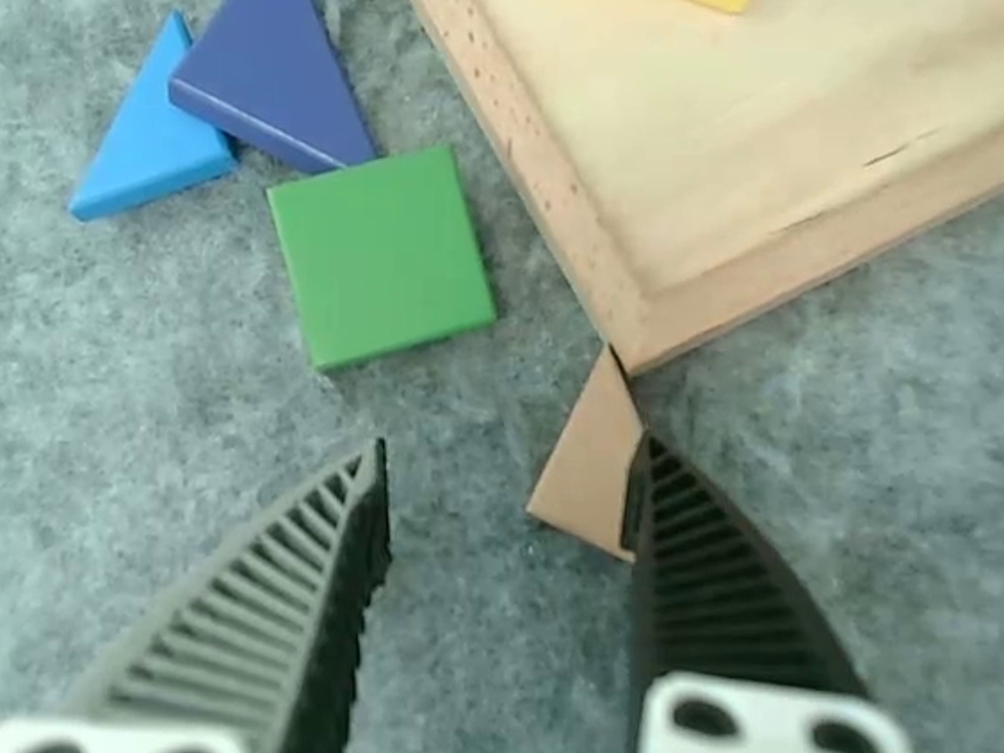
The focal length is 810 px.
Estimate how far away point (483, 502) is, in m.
0.141
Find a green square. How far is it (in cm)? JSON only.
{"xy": [381, 257], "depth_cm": 13.1}
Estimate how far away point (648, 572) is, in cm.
10.3
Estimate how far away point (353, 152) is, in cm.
14.3
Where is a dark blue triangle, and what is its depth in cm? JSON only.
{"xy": [271, 72], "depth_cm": 14.5}
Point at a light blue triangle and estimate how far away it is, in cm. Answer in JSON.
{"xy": [145, 134], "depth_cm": 14.8}
